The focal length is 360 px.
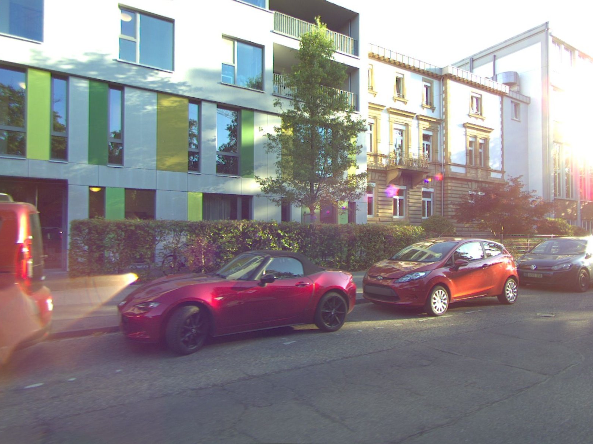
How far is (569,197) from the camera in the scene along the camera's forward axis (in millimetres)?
32213

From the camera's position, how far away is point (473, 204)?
838 inches

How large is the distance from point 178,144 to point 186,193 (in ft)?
6.38

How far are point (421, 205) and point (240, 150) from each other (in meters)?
15.5

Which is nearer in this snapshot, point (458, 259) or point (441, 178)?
point (458, 259)

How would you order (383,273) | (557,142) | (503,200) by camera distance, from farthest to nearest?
(557,142), (503,200), (383,273)

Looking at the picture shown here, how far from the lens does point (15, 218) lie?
12.2 feet

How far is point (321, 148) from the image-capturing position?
49.3 ft

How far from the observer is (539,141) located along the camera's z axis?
99.1 feet

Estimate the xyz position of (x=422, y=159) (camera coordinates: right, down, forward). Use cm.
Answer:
(805, -386, 2365)

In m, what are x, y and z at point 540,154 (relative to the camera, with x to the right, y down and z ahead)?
(19.85, -5.26, 30.57)

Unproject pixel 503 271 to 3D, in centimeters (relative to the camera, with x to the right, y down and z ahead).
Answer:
(457, 106, 825)

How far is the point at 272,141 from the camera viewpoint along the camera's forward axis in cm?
1504

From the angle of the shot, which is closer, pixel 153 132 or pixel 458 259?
pixel 458 259

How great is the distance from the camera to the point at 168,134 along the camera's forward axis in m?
14.4

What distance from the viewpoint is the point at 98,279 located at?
9.19 meters

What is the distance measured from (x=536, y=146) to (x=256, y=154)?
85.2ft

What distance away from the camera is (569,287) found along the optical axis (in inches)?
393

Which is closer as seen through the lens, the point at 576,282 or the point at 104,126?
the point at 576,282

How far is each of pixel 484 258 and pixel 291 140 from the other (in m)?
9.14

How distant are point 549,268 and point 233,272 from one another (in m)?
9.11

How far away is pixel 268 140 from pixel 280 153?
118 centimetres

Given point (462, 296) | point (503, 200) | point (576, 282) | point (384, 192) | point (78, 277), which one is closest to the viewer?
point (462, 296)
